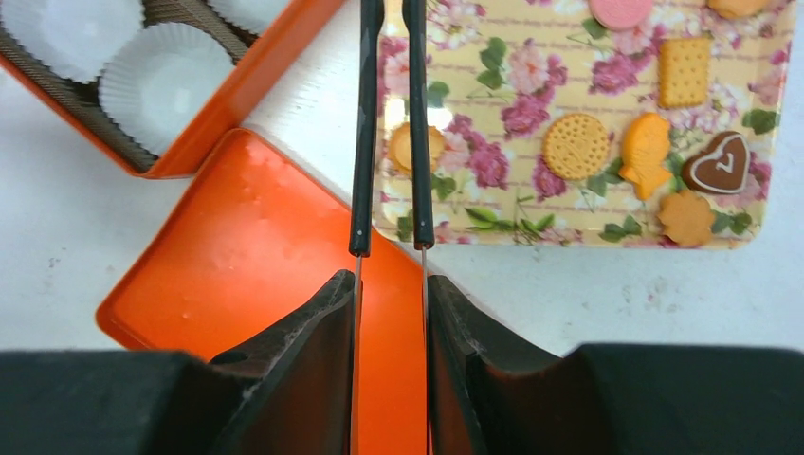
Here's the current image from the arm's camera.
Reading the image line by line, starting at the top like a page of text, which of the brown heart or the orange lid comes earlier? The brown heart.
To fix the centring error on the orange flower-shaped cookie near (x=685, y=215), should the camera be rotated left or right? Right.
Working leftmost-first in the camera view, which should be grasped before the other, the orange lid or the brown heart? The orange lid.
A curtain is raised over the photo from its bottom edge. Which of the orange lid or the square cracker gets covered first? The orange lid.
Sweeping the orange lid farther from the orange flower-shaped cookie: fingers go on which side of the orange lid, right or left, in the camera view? Right.
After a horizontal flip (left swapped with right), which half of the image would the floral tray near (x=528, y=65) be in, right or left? Left.
